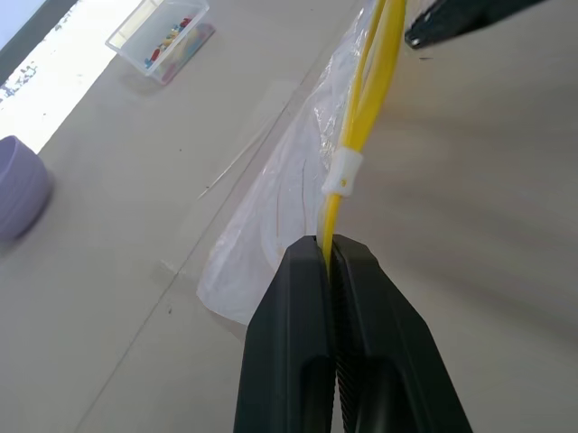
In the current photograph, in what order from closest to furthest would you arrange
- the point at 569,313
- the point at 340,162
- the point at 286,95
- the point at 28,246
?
the point at 340,162 → the point at 569,313 → the point at 286,95 → the point at 28,246

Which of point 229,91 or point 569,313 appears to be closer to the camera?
point 569,313

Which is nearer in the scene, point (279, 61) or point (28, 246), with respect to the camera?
point (279, 61)

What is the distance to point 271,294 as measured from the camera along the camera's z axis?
72 mm

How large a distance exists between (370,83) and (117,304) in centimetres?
22.5

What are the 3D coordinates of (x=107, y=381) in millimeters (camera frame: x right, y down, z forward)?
(-108, 97, 213)

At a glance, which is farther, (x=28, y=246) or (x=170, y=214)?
(x=28, y=246)

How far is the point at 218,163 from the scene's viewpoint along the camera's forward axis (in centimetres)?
25.6

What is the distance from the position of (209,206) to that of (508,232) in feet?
0.567

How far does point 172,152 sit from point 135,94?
150mm

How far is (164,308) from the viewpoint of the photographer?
0.216 meters

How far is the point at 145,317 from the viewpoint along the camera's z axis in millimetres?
221

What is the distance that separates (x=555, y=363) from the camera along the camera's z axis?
0.368 feet

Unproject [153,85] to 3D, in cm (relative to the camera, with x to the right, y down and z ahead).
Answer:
(-14.5, -14.7, 37.9)

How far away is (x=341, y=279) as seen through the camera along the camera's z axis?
0.075 metres

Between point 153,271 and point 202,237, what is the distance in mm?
43

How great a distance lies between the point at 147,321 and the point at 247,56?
232mm

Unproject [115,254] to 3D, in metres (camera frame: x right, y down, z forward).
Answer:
(-0.131, 0.026, 0.269)

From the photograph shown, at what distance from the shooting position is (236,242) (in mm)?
208

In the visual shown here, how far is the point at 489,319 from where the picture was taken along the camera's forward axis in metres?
0.127

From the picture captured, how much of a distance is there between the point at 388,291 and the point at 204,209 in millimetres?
187

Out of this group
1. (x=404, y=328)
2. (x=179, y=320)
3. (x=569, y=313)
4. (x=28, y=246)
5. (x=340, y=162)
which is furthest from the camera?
(x=28, y=246)

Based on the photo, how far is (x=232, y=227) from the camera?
0.708 feet
